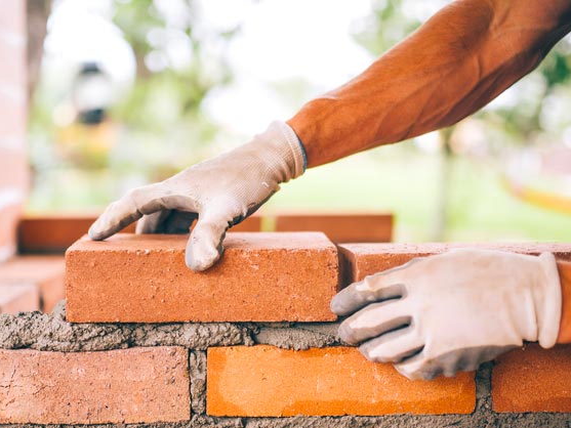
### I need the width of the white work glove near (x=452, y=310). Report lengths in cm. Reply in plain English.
A grasp on the white work glove near (x=452, y=310) requires a jaw opening of about 10.2 centimeters.

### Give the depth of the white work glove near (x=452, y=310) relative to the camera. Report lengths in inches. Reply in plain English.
The camera sees the white work glove near (x=452, y=310) at a depth of 28.7 inches.

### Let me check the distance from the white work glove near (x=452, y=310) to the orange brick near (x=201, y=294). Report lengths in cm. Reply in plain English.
Measured in 3D, the distance from the white work glove near (x=452, y=310) to the orange brick near (x=201, y=294) is 21.9 centimeters.

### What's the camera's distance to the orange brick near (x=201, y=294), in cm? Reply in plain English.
In camera coordinates, the orange brick near (x=201, y=294) has a depth of 77.5 centimeters.

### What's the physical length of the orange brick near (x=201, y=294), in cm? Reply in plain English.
The overall length of the orange brick near (x=201, y=294) works out to 24.5 centimeters.

